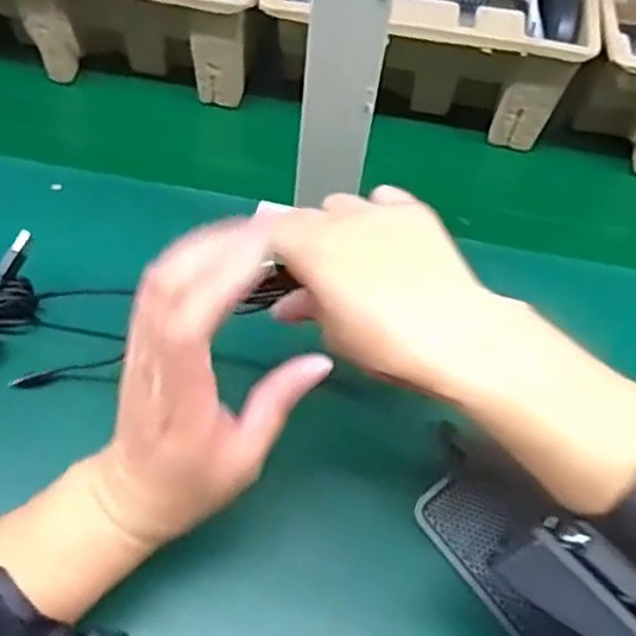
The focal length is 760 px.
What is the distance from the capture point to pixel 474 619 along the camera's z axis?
0.445 meters

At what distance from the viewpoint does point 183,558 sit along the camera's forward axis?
0.427 metres

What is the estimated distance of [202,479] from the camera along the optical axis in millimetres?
326

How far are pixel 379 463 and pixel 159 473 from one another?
0.576 feet

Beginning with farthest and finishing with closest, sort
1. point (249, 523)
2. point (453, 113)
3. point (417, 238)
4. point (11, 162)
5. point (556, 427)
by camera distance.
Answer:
1. point (453, 113)
2. point (11, 162)
3. point (249, 523)
4. point (417, 238)
5. point (556, 427)

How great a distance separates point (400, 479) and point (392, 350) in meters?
0.162

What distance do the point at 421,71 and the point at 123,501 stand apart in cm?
38.0

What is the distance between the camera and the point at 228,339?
0.438m

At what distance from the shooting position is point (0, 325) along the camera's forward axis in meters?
0.458

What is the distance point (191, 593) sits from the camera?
0.425 metres

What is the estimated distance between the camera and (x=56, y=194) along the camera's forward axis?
1.723ft

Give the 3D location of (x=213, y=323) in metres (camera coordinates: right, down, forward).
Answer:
(-0.041, 0.002, 0.293)

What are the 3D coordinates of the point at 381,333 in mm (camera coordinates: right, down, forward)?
(25, 6, 323)

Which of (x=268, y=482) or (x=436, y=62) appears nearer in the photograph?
(x=268, y=482)

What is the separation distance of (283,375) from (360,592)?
7.01 inches

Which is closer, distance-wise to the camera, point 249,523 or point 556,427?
point 556,427

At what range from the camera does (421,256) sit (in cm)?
34.2

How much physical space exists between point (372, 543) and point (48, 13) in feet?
1.414

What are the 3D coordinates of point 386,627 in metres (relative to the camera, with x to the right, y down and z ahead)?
(0.037, 0.171, 0.444)

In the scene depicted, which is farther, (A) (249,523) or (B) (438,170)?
(B) (438,170)

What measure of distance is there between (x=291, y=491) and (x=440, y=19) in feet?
1.037

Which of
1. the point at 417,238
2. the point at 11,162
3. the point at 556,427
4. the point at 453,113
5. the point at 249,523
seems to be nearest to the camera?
the point at 556,427

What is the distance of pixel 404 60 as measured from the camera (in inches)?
21.38
